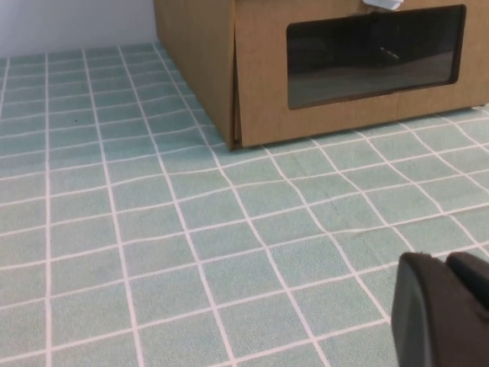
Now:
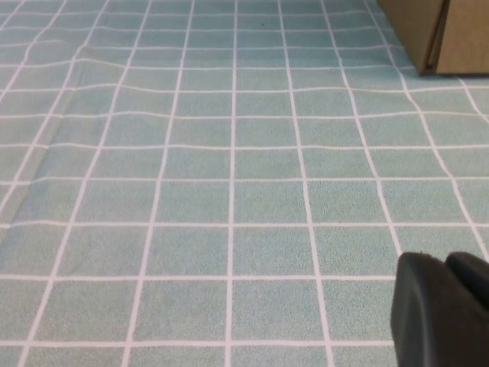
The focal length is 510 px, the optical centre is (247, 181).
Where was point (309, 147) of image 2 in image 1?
[130, 243]
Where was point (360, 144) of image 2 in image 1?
[181, 229]
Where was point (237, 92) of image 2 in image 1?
[51, 196]
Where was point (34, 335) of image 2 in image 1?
out of view
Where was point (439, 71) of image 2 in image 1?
[244, 145]
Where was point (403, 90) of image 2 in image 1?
[217, 167]
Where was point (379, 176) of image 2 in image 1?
[200, 259]
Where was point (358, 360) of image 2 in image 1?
out of view
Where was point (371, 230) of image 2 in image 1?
[196, 318]
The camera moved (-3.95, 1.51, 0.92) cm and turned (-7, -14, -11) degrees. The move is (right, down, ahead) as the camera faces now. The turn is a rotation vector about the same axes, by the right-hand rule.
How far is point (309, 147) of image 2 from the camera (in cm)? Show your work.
In image 1: (130, 243)
Lens distortion: small
With the camera's turn undone = (130, 243) rotated by (7, 14, 11) degrees = (253, 169)
Shift in x = 253 − 309 = -56 px
Pixels from centre = 253 − 247 = 6 px
Depth = (focal length × move right − pixels from centre × move ahead) / shift = (510 × (-3.95) − 6 × 0.92) / (-56) = (-2014.5 − 5.52) / (-56) = -2020.02 / (-56) = 36.1 cm
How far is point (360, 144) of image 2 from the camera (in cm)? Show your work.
In image 1: (181, 229)
Lens distortion: small
With the camera's turn undone = (181, 229) rotated by (7, 14, 11) degrees = (304, 165)
Shift in x = 304 − 360 = -56 px
Pixels from centre = 304 − 247 = 57 px
Depth = (focal length × move right − pixels from centre × move ahead) / shift = (510 × (-3.95) − 57 × 0.92) / (-56) = (-2014.5 − 52.44) / (-56) = -2066.94 / (-56) = 36.9 cm
